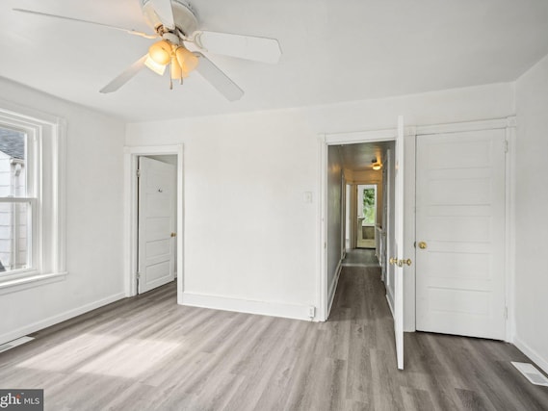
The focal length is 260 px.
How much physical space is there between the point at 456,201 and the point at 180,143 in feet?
10.9

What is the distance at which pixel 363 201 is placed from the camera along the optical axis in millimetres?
9558

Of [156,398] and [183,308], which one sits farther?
[183,308]

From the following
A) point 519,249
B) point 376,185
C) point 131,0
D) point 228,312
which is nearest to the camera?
point 131,0

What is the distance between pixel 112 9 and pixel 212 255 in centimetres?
259

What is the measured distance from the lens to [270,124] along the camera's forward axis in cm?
319

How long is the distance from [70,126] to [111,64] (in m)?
1.40

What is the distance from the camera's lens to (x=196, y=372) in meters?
2.11

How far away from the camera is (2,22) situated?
1.74 meters

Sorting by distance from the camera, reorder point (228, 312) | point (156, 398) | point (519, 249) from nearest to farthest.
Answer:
point (156, 398), point (519, 249), point (228, 312)

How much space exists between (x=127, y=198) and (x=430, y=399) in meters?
4.01

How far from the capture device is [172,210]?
470cm

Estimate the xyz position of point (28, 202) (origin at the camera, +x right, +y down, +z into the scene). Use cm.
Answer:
(-257, -3, 290)

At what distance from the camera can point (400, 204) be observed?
6.91 feet

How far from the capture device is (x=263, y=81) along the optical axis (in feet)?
8.07

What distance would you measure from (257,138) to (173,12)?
1.83 m

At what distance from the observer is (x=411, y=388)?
186 centimetres

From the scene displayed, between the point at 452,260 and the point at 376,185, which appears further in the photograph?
the point at 376,185

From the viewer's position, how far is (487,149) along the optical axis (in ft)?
8.14

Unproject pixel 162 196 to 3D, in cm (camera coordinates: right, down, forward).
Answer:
(-182, -14, 442)

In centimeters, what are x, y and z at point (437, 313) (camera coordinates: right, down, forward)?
(168, 110, 264)

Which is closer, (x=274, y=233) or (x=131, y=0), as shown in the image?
(x=131, y=0)

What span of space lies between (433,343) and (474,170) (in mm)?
1719
